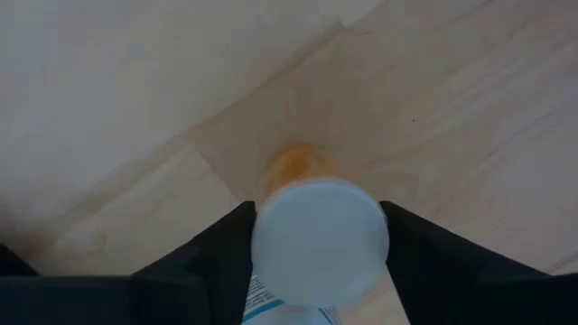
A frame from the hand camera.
<question>Can I get the width of the white cap? In centimetres, please.</question>
<answer>That'd be about 4.0 centimetres.</answer>
<question>Depth to the white cap, please. In centimetres, please.</question>
<answer>8.7 centimetres, roughly.</answer>
